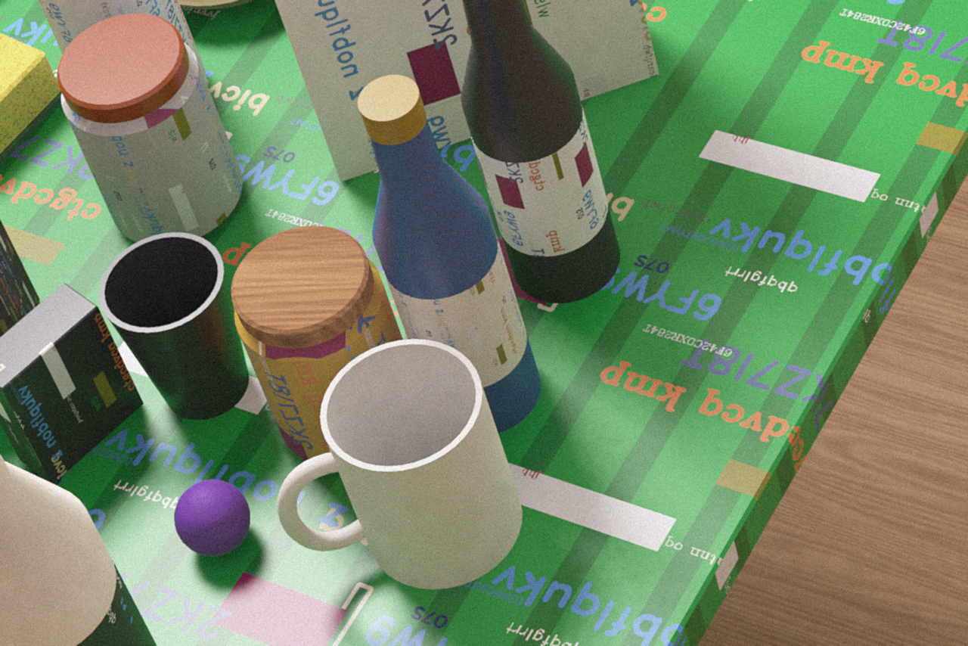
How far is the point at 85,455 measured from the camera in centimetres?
167.2

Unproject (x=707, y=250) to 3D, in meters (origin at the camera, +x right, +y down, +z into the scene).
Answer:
(0.122, -0.039, 1.674)

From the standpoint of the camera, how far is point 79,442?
166.3 centimetres

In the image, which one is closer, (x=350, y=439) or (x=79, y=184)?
(x=350, y=439)

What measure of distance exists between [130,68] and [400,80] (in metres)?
0.260

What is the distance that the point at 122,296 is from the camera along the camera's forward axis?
5.392 ft

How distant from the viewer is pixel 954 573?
2.637m

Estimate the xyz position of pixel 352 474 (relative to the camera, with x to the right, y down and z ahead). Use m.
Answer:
(-0.065, 0.074, 1.510)

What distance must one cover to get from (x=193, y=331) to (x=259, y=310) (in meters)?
0.065

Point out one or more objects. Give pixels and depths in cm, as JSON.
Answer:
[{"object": "ball", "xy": [212, 517], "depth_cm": 158.2}, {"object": "mug", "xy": [424, 501], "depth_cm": 151.1}]

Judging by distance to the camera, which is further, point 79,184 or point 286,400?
point 79,184

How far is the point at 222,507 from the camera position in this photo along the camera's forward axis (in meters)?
1.584

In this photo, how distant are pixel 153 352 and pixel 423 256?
0.594 ft

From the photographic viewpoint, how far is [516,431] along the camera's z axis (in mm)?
1622

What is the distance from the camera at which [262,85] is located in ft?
5.993

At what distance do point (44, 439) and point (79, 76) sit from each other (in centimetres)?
20.3

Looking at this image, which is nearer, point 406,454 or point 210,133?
point 406,454

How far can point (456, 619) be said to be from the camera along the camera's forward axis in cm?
155.4
